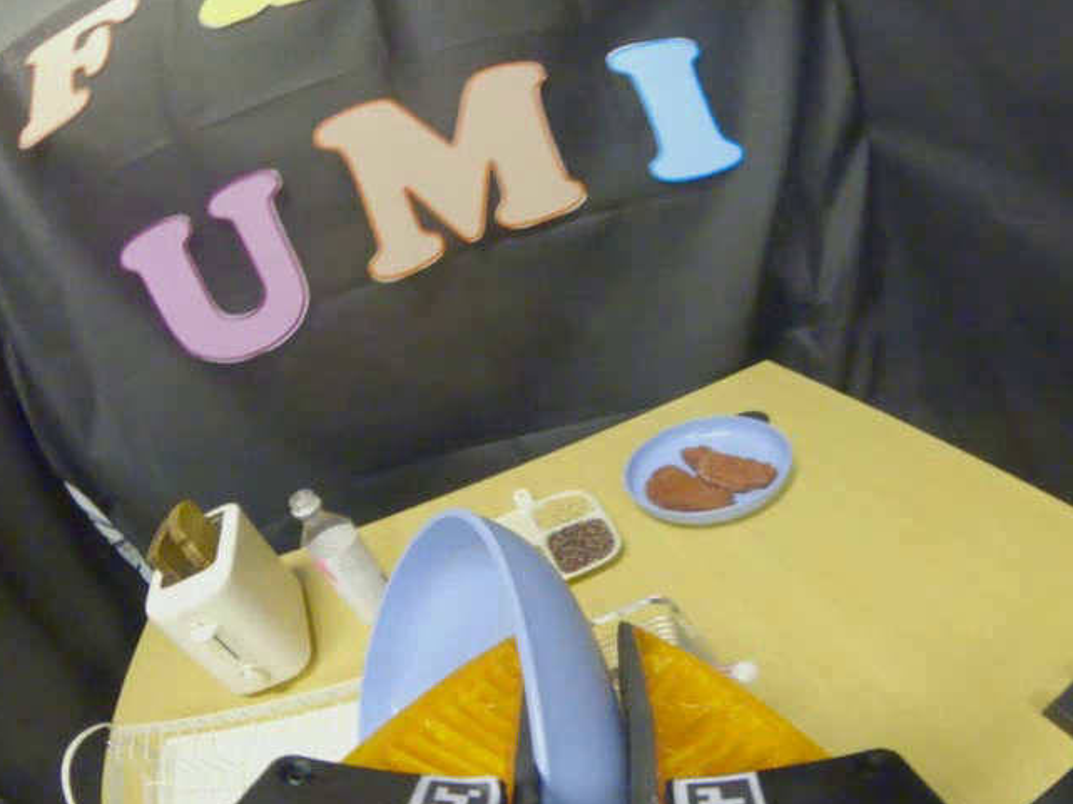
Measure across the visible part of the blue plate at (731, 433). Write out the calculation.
Actual span ≈ 20.8 cm
Edge pixels: (626, 487), (791, 454)
Span in pixels = √((791 − 626)² + (487 − 454)²) = 168 px
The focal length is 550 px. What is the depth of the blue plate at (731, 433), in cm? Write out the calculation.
Depth = focal length × actual span / span in pixels = 550 × 20.8 / 168 = 68.1 cm
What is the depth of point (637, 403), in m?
0.985
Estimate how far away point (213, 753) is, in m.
0.368
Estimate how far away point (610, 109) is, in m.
0.746
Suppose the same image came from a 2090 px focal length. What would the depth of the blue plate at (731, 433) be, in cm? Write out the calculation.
Depth = focal length × actual span / span in pixels = 2090 × 20.8 / 168 = 258.8 cm
